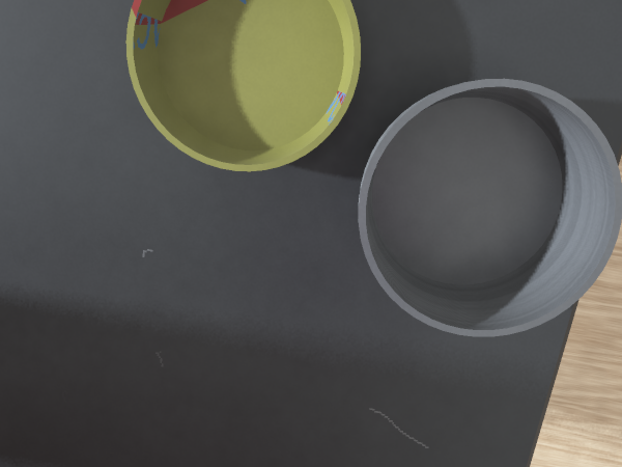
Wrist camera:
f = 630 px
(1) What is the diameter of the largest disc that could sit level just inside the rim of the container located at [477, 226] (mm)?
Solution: Around 58 millimeters
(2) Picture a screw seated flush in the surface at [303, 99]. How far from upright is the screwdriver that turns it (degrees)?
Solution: Around 0 degrees
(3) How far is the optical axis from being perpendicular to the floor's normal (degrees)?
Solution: Around 77 degrees
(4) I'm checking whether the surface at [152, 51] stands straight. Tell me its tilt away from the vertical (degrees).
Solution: Around 17 degrees
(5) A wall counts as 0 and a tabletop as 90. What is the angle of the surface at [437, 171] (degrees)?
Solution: Around 90 degrees
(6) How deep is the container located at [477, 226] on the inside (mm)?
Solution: Around 29 millimeters
